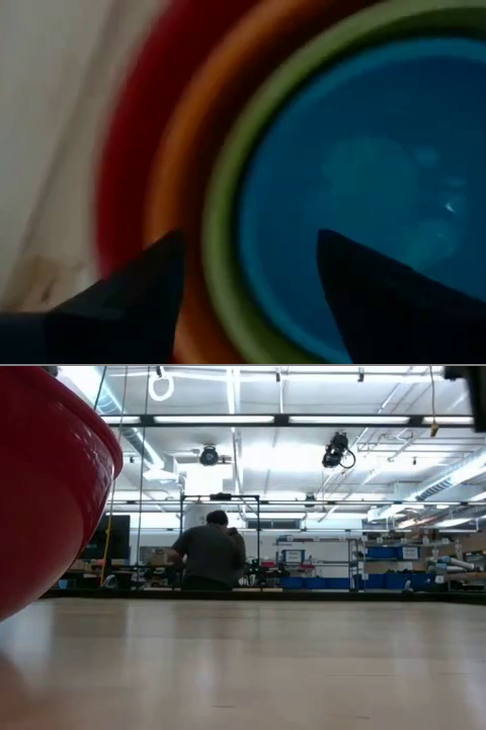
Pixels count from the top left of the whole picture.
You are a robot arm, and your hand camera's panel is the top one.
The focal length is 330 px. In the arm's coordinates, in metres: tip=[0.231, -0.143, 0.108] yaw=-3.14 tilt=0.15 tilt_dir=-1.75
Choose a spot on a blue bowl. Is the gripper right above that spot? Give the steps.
Blue bowl: pixel (406, 172)
Spot straight below the gripper: (248, 216)
Offset right in the image ~ 0.082 m
Offset up in the image ~ 0.014 m
Image right, in the arm's axes = (cos(yaw), sin(yaw)) = (cos(-3.14), sin(-3.14)) = (-1.000, -0.002)
Image up, in the arm's axes = (-sin(yaw), cos(yaw)) = (0.002, -1.000)
Move = offset right * image right + offset up * image up = 0.082 * (-1.000, -0.002) + 0.014 * (0.002, -1.000) = (-0.082, -0.014) m
Target = tip + move = (0.231, -0.143) + (-0.082, -0.014) = (0.149, -0.157) m
Length of the move = sqrt((-0.082)**2 + (-0.014)**2) = 0.083 m
Lined up (within 0.02 m)? 0.083 >= 0.02, so no
